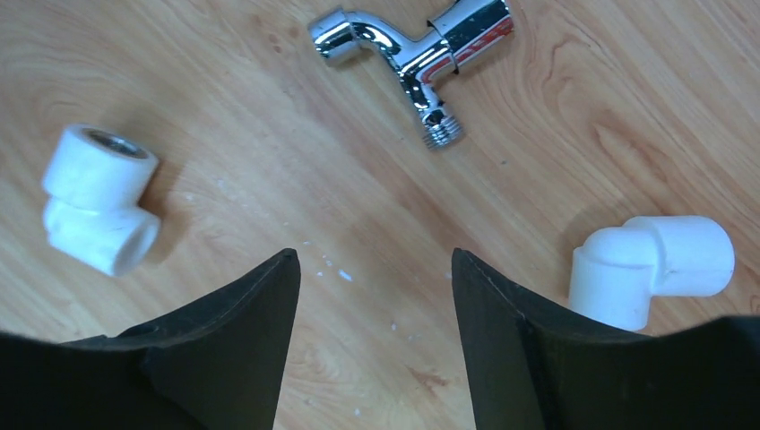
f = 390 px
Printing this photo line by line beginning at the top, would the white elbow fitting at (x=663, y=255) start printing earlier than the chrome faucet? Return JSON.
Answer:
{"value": "no"}
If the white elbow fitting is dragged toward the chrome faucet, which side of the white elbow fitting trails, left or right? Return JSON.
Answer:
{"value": "right"}
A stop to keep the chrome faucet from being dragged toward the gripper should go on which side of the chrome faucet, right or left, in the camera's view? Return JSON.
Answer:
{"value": "left"}
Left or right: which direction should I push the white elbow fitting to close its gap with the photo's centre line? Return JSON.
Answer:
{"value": "left"}
